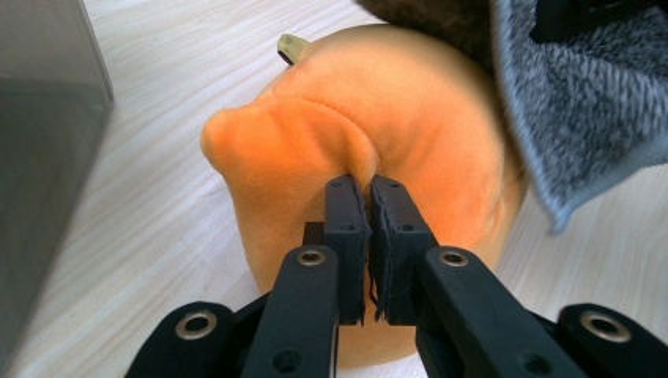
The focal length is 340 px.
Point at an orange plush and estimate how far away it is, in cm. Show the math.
Pixel: (382, 106)
Edge pixels: (217, 168), (507, 138)
Size in pixels = sqrt((507 - 217)^2 + (168 - 138)^2) = 292 px
Physical size ≈ 10.1 cm
Distance from the camera = focal length * physical size / size in pixels = 340 * 10.1 / 292 = 11.8 cm
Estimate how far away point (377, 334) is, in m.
0.107
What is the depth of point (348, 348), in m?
0.113
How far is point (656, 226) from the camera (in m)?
0.232
